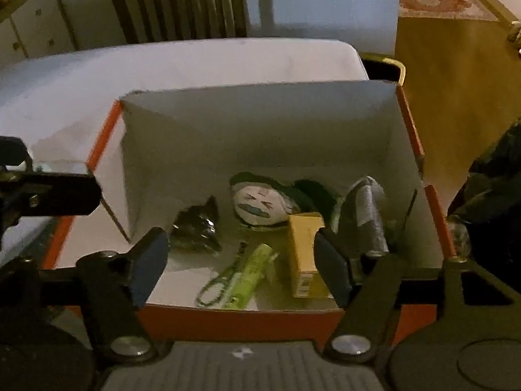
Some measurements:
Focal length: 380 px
1. Sliding the grey wrapped bottle at 366,213 away from the white face toy? Push it left or right, as the camera sees it? Format: JSON
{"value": "right"}
2. Tap the dark crinkled packet at 198,225 on its right side, camera view. Does the dark crinkled packet at 198,225 end up closer or farther, relative to the grey wrapped bottle at 366,213? Format: JSON
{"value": "farther"}
